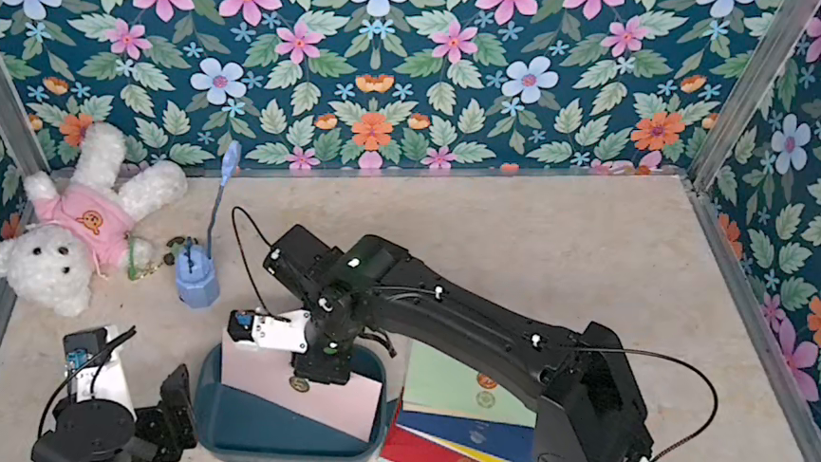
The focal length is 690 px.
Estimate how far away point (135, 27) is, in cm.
104.1
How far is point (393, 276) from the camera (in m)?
0.650
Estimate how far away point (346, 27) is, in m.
1.043
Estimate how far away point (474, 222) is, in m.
1.168
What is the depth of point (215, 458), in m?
0.896
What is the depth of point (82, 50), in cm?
106.6
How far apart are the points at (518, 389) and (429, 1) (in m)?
0.640
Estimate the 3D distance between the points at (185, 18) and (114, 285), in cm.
41.8
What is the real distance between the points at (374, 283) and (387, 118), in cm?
58.4
